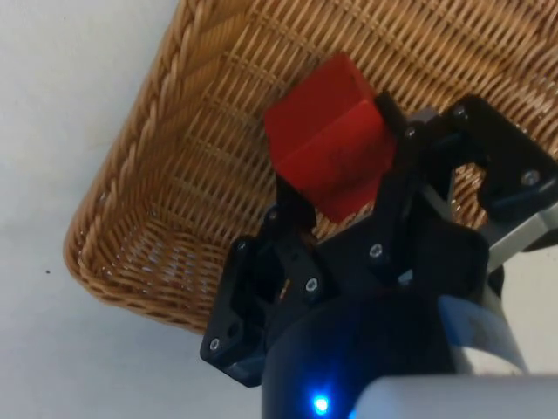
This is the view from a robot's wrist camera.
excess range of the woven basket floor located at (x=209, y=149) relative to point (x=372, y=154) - 8.5 centimeters
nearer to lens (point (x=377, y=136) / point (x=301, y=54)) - point (x=377, y=136)
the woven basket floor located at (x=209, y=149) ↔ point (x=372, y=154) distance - 11.6 centimeters
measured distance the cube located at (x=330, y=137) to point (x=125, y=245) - 15.4 centimeters
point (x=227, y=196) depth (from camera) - 31.6 centimeters
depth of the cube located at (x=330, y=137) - 21.0 centimeters
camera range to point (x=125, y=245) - 30.7 centimeters
